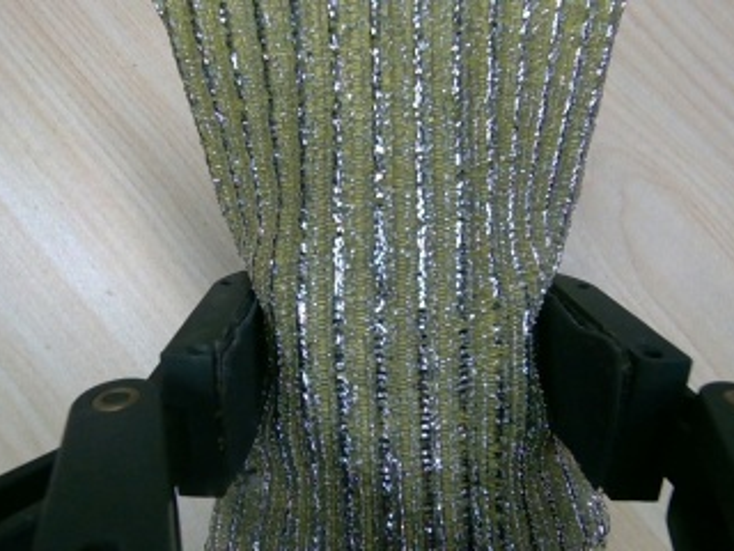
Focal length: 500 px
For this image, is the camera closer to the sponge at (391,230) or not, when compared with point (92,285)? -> yes
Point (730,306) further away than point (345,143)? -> yes
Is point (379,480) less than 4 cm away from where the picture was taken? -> no
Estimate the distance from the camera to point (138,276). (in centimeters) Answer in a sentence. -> I'd estimate 14.5 cm.
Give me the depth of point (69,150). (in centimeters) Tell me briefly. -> 14.7 cm from the camera.
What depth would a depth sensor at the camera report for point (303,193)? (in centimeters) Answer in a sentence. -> Point (303,193) sits about 7.5 cm away.
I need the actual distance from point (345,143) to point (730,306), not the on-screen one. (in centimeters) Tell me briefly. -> ~14.8 cm
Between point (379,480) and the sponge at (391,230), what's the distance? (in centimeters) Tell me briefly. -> Best guess: 4.0 cm.
